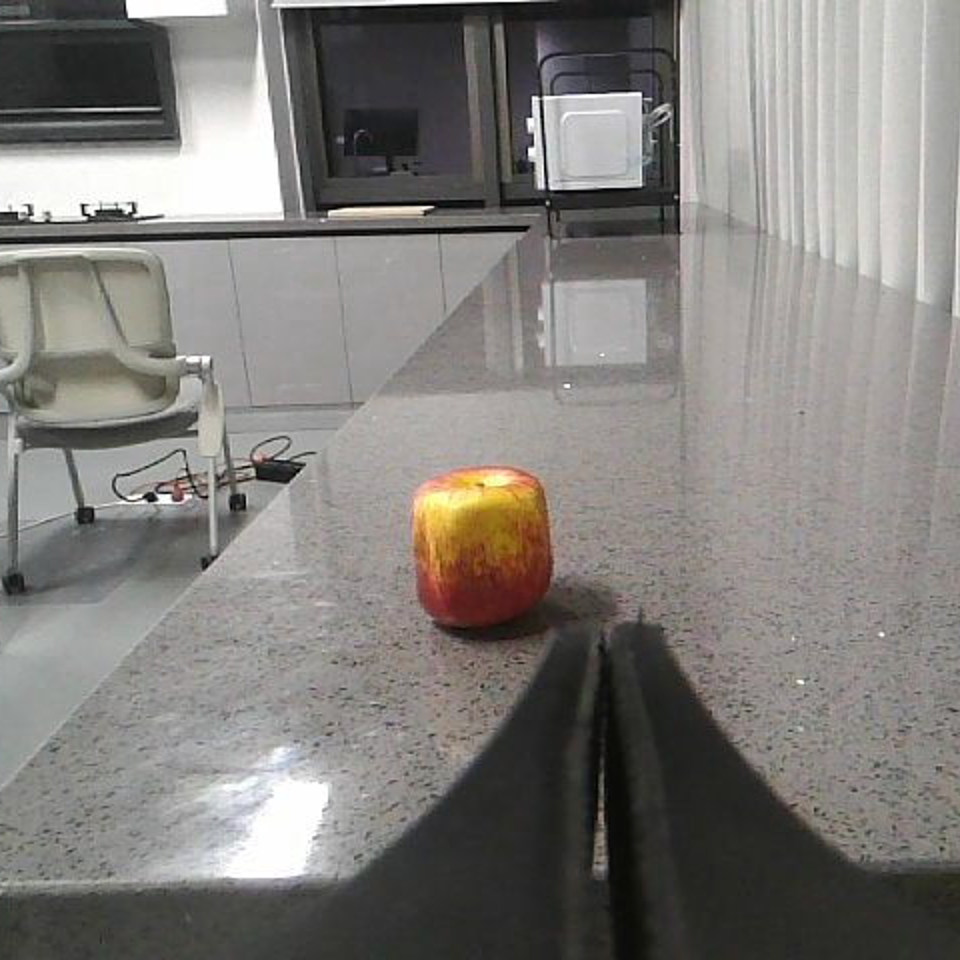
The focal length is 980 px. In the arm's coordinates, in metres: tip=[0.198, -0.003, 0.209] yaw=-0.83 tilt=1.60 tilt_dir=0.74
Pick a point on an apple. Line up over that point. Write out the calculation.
Apple: at (483, 547)
Going straight down, the gripper lands: below the image
Error right in the image ≈ -0.057 m
Error up in the image ≈ 0.289 m
Image right, in the arm's axes = (cos(yaw), sin(yaw)) = (cos(-0.83), sin(-0.83)) = (0.675, -0.738)
Image up, in the arm's axes = (-sin(yaw), cos(yaw)) = (0.738, 0.675)
Move = error right * image right + error up * image up = -0.057 * (0.675, -0.738) + 0.289 * (0.738, 0.675) = (0.175, 0.237) m
Target = tip + move = (0.198, -0.003) + (0.175, 0.237) = (0.373, 0.234) m
Distance to move = sqrt(0.175^2 + 0.237^2) = 0.295 m
Lined up before the move (within 0.02 m)? 0.295 >= 0.02, so no
